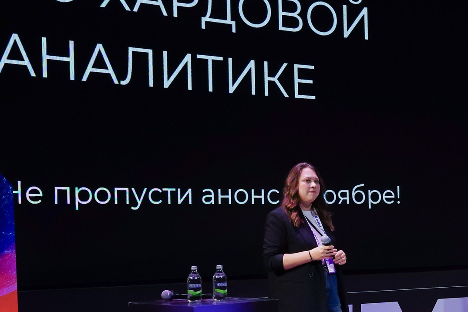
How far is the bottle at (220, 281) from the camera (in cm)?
486.0
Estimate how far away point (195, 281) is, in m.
4.75
